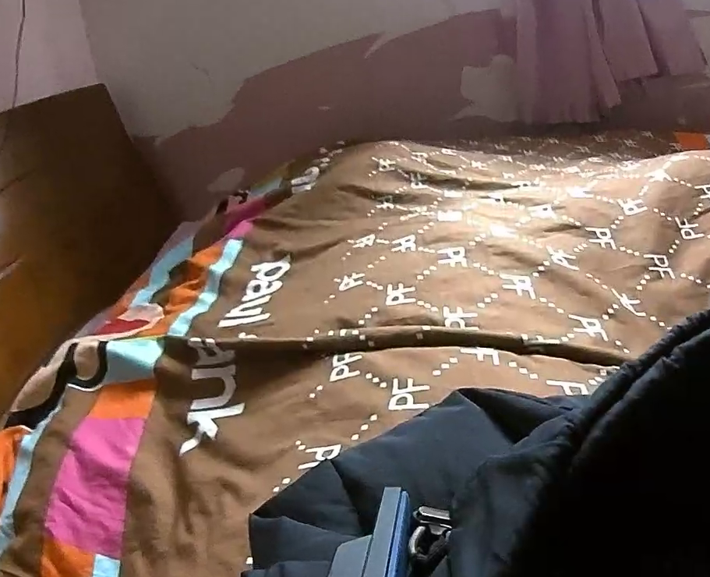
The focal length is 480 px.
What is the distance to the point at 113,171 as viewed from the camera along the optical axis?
1089mm

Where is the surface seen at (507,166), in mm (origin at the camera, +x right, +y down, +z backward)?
(271, -233, -835)

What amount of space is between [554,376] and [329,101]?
102.2 centimetres

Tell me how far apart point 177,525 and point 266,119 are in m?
1.06

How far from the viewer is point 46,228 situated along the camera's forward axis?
840mm

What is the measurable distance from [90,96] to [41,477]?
3.313 feet

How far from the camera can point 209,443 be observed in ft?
1.33

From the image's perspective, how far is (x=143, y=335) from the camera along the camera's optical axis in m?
0.59

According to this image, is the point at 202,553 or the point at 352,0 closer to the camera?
the point at 202,553

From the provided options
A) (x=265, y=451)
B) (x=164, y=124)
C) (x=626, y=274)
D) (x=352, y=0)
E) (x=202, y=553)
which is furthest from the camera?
(x=164, y=124)

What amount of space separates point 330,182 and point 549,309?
0.55 m

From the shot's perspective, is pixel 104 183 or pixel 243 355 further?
pixel 104 183

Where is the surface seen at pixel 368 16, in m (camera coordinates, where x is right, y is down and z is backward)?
(0.002, -0.673, -1.044)

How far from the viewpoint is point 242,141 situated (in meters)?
1.22

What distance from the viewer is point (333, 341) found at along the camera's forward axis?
0.40 m

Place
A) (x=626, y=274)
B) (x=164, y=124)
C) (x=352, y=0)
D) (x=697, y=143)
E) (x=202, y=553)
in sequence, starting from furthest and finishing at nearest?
(x=164, y=124)
(x=352, y=0)
(x=697, y=143)
(x=626, y=274)
(x=202, y=553)

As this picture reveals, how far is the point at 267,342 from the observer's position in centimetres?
44.0

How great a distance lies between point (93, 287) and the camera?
3.081 ft

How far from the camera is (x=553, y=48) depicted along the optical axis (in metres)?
0.93

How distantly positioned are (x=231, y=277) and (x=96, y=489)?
1.236ft

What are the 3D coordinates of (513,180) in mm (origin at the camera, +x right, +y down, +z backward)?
(251, -183, -739)

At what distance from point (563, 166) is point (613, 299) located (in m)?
0.49

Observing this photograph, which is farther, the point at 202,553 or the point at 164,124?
the point at 164,124
